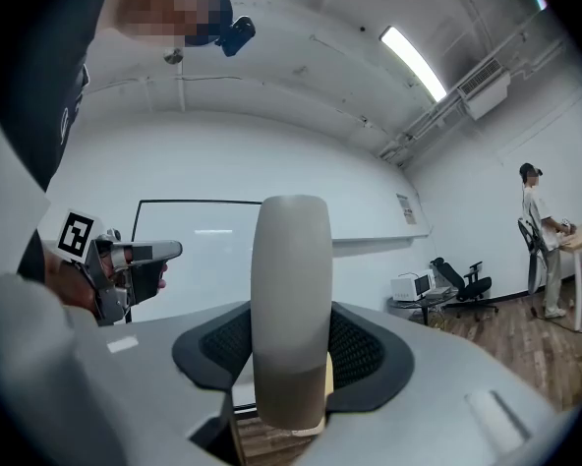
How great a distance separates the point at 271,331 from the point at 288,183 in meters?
1.421

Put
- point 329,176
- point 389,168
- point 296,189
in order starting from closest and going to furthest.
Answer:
point 296,189
point 329,176
point 389,168

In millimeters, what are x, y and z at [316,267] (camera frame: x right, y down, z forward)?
(14, 20, 83)

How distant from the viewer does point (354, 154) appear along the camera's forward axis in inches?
84.65

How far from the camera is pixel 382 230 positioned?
1708mm

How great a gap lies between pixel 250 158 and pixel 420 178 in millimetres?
3348

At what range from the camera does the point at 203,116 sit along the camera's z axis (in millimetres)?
1320

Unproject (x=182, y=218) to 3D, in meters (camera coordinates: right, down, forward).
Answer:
(-0.686, -0.091, 0.827)

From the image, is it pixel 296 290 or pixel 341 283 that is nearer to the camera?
pixel 296 290

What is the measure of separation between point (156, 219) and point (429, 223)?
3956mm

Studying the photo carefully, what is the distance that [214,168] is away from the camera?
3.701 ft

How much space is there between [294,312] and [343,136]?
9.153ft

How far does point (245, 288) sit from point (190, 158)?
115.0cm

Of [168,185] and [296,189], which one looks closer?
[168,185]

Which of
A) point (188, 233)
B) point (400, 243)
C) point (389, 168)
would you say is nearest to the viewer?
point (188, 233)

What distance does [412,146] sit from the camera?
2259mm

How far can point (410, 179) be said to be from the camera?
2666mm

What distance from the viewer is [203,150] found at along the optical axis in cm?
114.2

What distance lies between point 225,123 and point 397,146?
293.5cm

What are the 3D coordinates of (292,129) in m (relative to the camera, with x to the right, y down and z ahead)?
(0.014, -1.423, 1.813)

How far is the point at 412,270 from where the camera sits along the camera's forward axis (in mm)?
1921

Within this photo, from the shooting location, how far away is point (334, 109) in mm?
1568

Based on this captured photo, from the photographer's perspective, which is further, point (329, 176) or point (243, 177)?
point (329, 176)
